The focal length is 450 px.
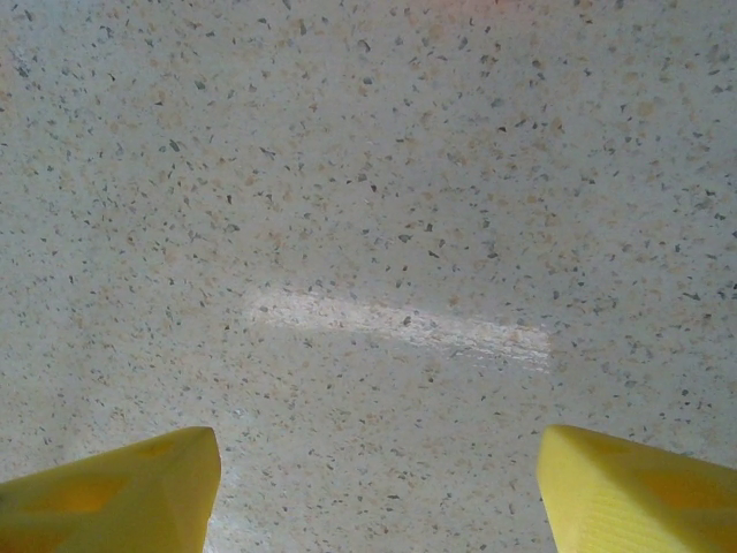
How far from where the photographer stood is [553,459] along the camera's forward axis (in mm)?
86

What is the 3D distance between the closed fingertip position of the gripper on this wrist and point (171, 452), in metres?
0.039

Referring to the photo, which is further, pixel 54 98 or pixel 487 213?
pixel 54 98

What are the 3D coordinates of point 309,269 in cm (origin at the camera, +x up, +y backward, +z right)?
(0.5, -18.1, -2.4)

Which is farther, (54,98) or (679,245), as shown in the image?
(54,98)

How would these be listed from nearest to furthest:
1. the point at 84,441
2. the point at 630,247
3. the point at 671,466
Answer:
the point at 671,466
the point at 630,247
the point at 84,441

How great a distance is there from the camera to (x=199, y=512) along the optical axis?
85 mm

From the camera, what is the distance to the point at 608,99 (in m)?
0.132

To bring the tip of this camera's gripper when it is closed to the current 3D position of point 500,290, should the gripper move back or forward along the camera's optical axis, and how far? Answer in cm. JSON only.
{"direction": "forward", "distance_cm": 7.1}

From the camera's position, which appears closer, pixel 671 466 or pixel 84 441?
pixel 671 466

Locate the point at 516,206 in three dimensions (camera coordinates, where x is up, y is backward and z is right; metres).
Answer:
(0.025, -0.151, 0.049)

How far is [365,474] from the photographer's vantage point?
21.6 cm

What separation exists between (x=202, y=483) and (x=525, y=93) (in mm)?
135

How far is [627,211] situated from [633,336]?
4.6 centimetres

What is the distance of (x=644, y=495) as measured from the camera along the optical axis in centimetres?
6.2

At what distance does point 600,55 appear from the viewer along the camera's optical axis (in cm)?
12.9

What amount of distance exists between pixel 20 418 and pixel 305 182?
253mm

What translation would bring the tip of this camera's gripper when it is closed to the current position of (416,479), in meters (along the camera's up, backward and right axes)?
(-0.058, -0.116, 0.020)

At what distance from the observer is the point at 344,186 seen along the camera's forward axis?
0.164m

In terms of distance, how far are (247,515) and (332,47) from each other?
0.241 m

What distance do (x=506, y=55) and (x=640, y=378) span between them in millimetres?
121

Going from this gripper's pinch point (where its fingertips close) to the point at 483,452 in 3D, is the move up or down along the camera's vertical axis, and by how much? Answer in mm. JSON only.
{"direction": "down", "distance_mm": 39}

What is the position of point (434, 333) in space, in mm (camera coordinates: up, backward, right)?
(-21, -177, 25)

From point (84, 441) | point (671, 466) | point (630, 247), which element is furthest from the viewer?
point (84, 441)

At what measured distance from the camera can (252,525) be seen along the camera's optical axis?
0.837ft

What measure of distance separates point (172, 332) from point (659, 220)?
0.671 feet

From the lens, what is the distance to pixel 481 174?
150 mm
